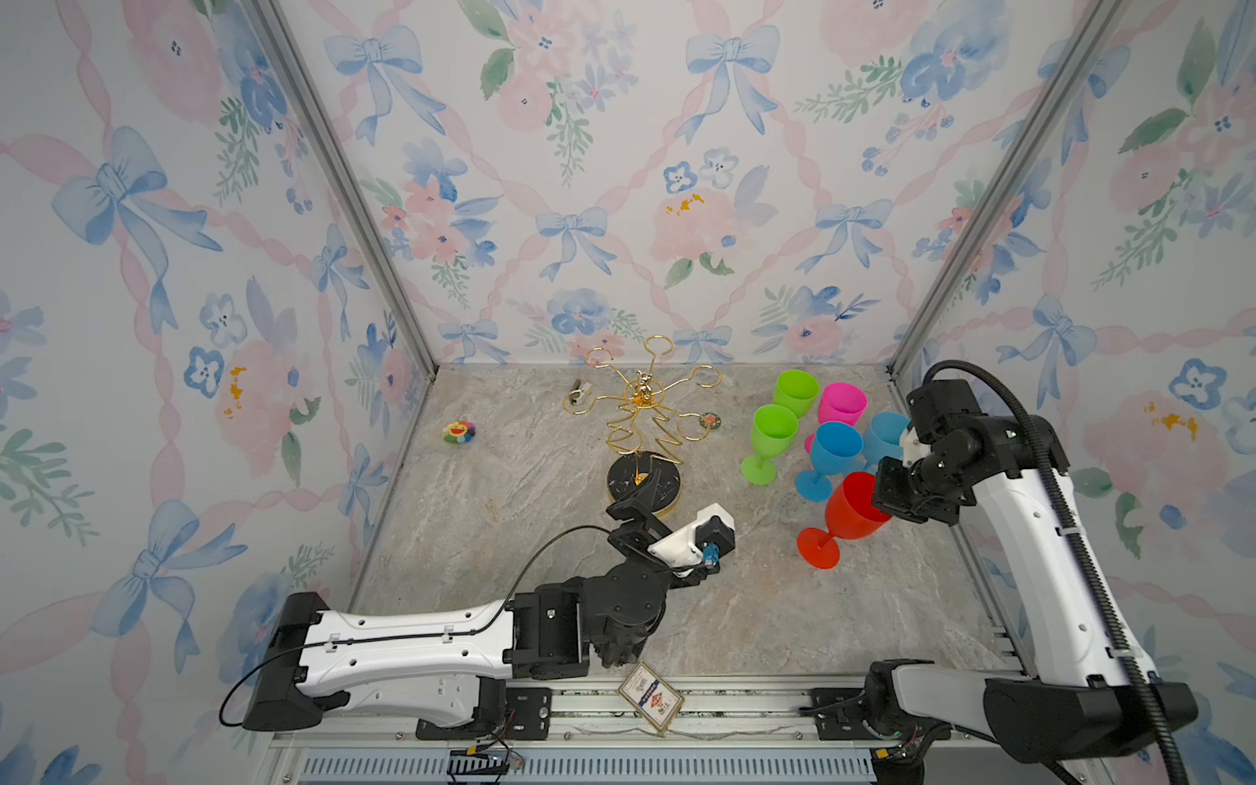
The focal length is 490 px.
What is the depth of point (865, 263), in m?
1.051
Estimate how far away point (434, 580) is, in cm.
89.3
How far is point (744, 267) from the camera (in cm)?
106.1
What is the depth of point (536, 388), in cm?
119.7
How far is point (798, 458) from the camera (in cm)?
106.9
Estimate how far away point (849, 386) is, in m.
0.975
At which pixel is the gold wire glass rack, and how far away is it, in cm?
(653, 439), 86.9 cm
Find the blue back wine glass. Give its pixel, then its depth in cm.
(837, 449), 88.6 cm
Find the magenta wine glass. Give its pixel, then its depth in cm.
(839, 401), 100.2 cm
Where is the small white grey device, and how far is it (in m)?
(579, 387), 1.167 m
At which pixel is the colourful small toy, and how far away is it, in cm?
(461, 431), 108.6 cm
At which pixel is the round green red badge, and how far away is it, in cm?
(712, 422), 112.2 cm
